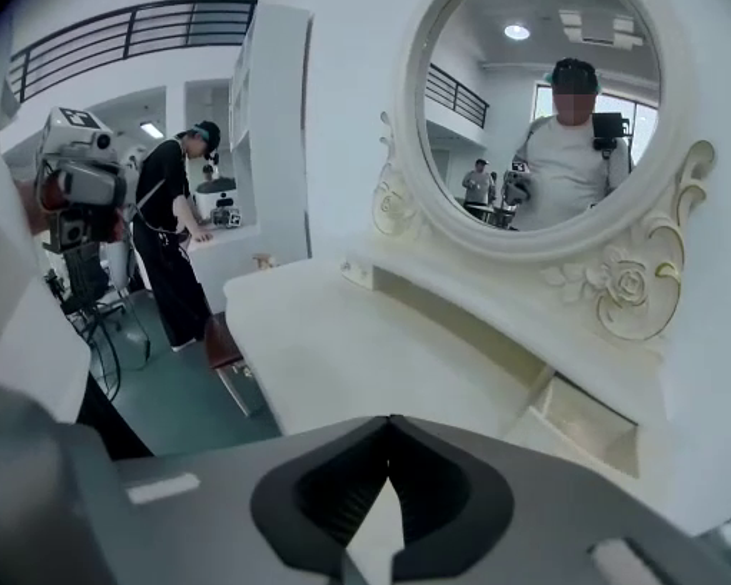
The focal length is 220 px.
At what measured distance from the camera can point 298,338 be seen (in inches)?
15.15

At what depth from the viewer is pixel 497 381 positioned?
0.28 metres

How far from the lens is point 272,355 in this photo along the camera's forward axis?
34.5cm

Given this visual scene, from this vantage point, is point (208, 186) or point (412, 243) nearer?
point (412, 243)

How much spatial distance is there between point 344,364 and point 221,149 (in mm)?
2882

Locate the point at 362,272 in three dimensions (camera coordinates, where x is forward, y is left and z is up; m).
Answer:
(0.532, 0.007, 0.049)

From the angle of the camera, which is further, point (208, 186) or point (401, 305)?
point (208, 186)

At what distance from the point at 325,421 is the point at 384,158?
2.057 ft

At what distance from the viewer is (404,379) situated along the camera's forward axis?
11.83 inches

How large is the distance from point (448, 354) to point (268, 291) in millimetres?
450

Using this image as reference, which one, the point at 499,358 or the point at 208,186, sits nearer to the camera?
the point at 499,358

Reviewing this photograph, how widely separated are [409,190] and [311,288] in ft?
1.10

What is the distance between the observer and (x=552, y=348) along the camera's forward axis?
222 mm

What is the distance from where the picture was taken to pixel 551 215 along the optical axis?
0.916ft

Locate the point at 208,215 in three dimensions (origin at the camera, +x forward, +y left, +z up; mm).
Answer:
(1814, 1490, 746)

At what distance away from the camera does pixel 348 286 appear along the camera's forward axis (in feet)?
1.82

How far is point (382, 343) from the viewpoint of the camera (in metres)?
0.37

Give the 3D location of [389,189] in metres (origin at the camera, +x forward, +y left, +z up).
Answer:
(0.533, -0.058, 0.267)

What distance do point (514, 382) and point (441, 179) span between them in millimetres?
441

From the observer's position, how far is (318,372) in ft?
1.04

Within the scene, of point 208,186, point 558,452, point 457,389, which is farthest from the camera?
point 208,186

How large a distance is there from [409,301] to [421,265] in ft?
0.31

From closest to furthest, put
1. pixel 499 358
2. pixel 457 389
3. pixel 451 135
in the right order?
pixel 457 389
pixel 499 358
pixel 451 135
